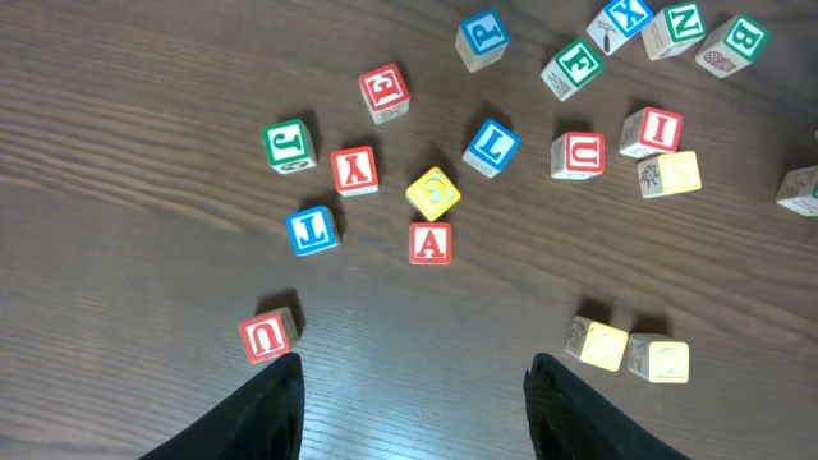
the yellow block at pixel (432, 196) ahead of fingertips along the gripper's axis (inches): 8.5
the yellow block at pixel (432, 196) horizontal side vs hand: right
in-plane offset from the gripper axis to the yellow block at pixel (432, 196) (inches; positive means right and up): (0.6, -1.6)
